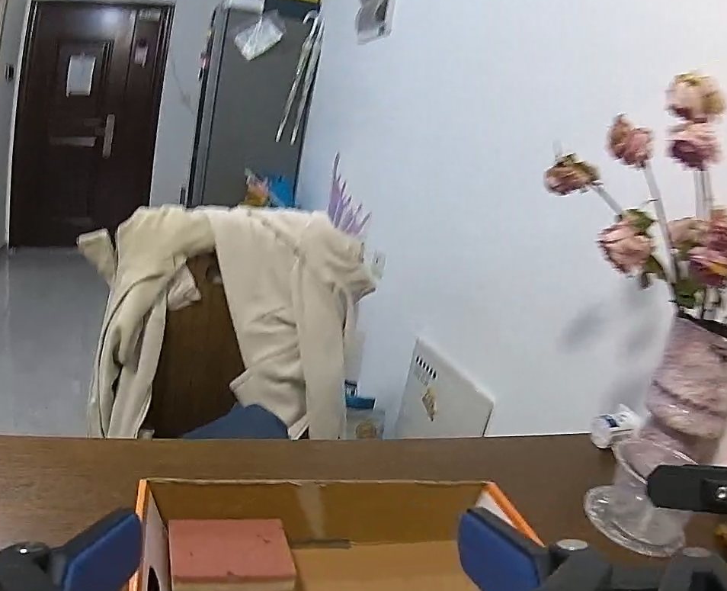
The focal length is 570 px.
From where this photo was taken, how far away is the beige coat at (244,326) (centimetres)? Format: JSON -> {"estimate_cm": 111.1}
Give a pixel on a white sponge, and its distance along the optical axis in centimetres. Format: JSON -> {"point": null, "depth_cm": null}
